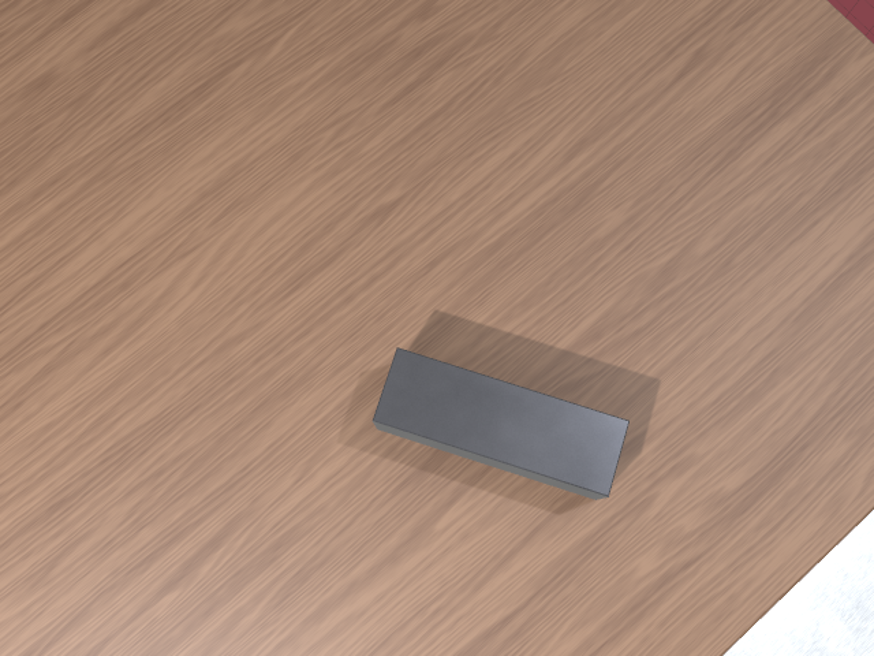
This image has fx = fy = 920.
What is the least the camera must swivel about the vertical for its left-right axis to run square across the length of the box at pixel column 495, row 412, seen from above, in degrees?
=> 71 deg
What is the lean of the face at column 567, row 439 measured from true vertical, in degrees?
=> 90 deg
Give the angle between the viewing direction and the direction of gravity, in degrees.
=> 13 deg
